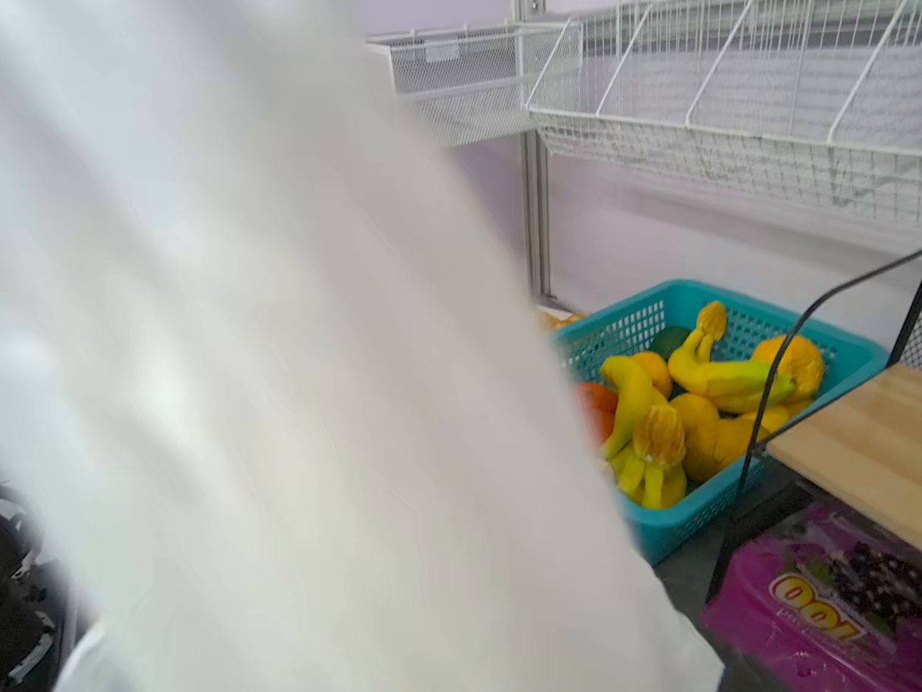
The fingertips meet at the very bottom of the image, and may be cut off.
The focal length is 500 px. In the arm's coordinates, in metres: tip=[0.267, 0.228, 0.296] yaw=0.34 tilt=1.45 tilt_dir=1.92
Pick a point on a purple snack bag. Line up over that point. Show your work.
Purple snack bag: pixel (889, 649)
Going straight down, the gripper lands: below the picture
Error right in the picture: about 0.226 m
Error up in the picture: about 0.121 m
Picture right, in the arm's axes = (cos(yaw), sin(yaw)) = (cos(0.34), sin(0.34)) = (0.943, 0.333)
Picture up, in the arm's axes = (-sin(yaw), cos(yaw)) = (-0.333, 0.943)
Move = error right * picture right + error up * picture up = 0.226 * (0.943, 0.333) + 0.121 * (-0.333, 0.943) = (0.173, 0.189) m
Target = tip + move = (0.267, 0.228) + (0.173, 0.189) = (0.440, 0.417) m
Distance to move = sqrt(0.173^2 + 0.189^2) = 0.256 m
Lined up before the move (within 0.02 m)? 0.256 >= 0.02, so no
